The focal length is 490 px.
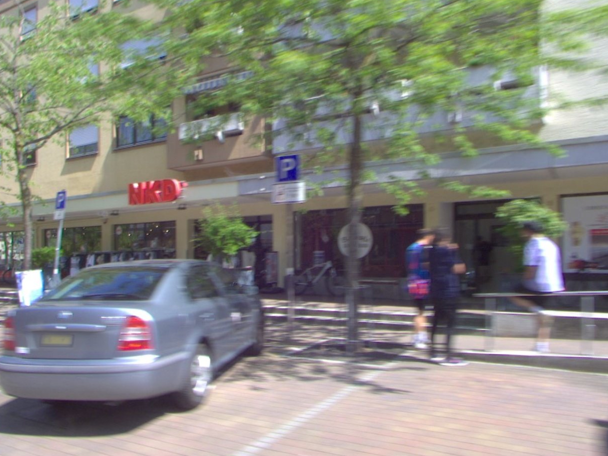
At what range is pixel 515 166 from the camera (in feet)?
31.8

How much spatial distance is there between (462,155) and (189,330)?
7.44m

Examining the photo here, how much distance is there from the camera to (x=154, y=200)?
46.4ft

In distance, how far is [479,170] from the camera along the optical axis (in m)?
10.00

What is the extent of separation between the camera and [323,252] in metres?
14.2

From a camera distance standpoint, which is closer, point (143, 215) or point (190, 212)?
point (190, 212)

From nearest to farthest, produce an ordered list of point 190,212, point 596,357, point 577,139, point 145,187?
point 596,357
point 577,139
point 145,187
point 190,212

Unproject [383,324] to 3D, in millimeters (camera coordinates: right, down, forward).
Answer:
(1503, 1780, 9441)

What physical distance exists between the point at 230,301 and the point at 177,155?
424 inches

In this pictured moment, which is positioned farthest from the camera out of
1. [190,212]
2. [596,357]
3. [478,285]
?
[190,212]

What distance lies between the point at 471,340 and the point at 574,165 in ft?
12.1

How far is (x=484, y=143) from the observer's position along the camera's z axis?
12.0 m

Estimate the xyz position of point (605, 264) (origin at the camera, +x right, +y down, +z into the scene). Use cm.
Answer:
(638, 76, 1071)

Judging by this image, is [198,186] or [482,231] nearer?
[198,186]

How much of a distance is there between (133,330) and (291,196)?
170 inches

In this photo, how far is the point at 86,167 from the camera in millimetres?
19355

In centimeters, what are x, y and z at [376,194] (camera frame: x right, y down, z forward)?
(189, -85, 1323)

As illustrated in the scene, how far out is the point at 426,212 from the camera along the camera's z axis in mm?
12567

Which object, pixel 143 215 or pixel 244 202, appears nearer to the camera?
pixel 244 202

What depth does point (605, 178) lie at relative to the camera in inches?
425

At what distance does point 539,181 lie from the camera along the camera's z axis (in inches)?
447

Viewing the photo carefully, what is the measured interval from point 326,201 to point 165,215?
20.7ft

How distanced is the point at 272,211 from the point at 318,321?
17.9ft
